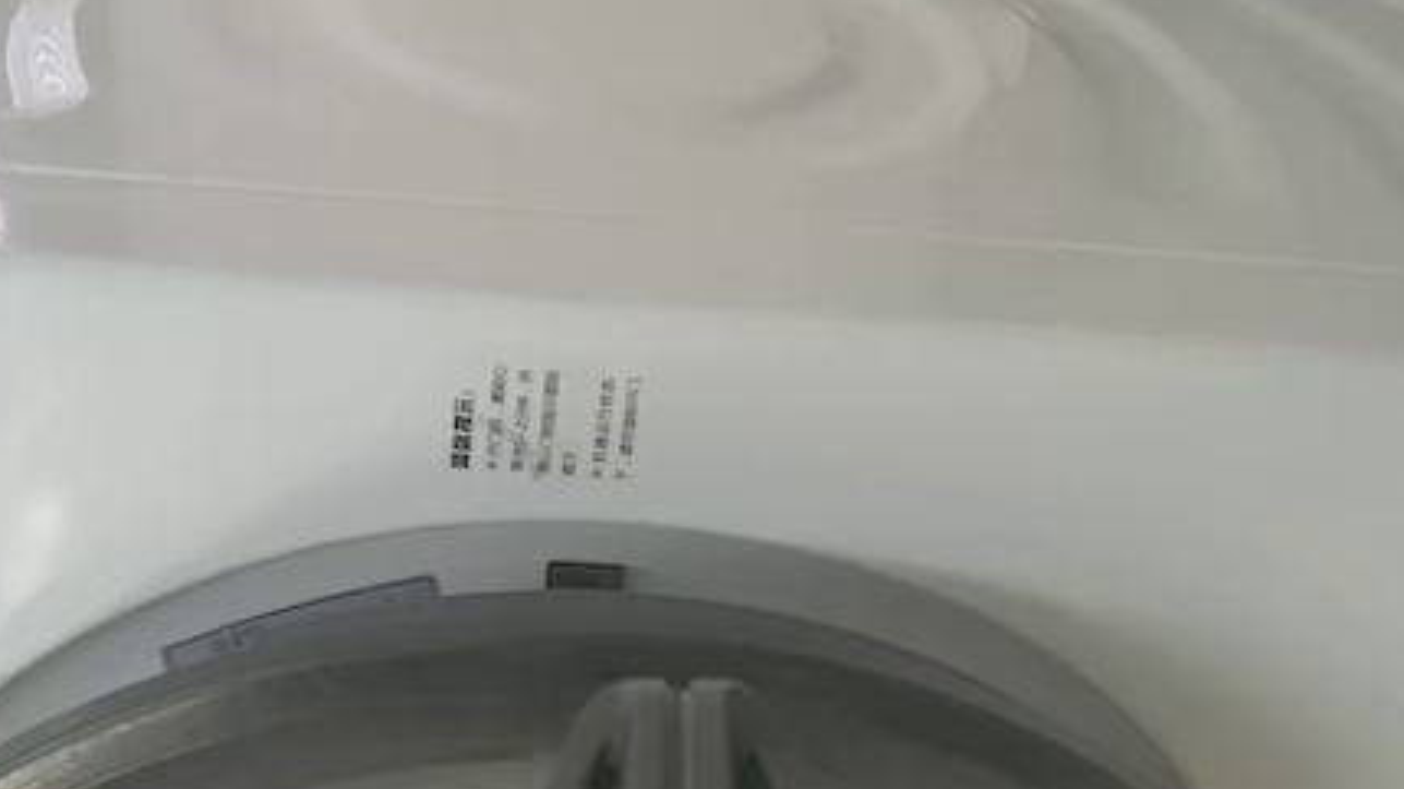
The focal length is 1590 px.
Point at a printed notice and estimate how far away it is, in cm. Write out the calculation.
Location: (544, 417)
Endpoints: (448, 412), (643, 432)
Size in the image = √((643 - 448)² + (432 - 412)²) = 196 px
Actual size ≈ 4.8 cm
Distance from the camera = focal length × actual size / size in the image = 1590 × 4.8 / 196 = 38.9 cm
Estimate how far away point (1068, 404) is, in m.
0.392
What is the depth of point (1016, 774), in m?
0.390
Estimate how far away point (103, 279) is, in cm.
36.6
